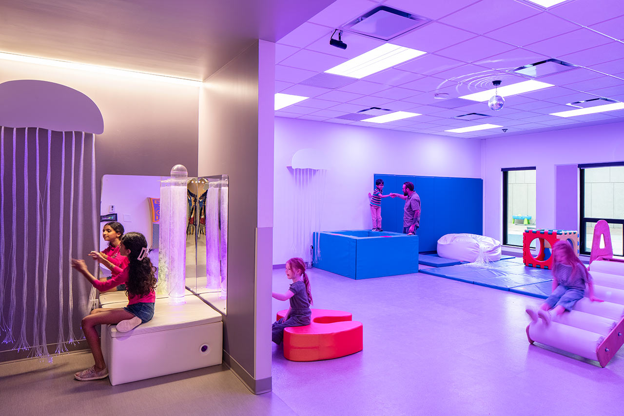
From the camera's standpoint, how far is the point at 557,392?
3303 mm

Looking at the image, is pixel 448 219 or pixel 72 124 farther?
pixel 448 219

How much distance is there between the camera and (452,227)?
1109 cm

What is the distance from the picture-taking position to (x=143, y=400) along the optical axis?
3037mm

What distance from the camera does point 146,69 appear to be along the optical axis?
4.09m

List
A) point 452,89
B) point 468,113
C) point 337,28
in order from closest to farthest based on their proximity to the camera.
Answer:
point 337,28
point 452,89
point 468,113

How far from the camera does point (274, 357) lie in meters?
3.96

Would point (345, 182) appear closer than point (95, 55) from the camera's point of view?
No

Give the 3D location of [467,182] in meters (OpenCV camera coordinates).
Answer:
(4.27, -0.70, 11.48)

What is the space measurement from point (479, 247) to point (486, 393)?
21.4 feet

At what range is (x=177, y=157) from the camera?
4391 mm

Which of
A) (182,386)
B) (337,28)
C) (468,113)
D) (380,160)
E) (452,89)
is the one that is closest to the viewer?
(182,386)

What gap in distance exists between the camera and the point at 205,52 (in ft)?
11.7

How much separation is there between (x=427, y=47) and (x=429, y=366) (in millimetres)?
3375

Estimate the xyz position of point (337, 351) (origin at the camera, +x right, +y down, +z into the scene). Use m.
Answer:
(0.24, 1.35, 3.94)

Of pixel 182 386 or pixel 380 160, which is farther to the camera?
pixel 380 160

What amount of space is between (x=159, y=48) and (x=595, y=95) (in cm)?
679

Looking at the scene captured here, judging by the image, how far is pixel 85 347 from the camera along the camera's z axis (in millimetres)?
4004

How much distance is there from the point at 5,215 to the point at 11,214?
43mm

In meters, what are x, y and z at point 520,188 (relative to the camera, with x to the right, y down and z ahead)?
(6.49, -0.59, 13.01)

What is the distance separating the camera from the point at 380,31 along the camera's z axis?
4273 millimetres

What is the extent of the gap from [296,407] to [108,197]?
2647 millimetres

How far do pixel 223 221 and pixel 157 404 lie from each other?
1.58 metres
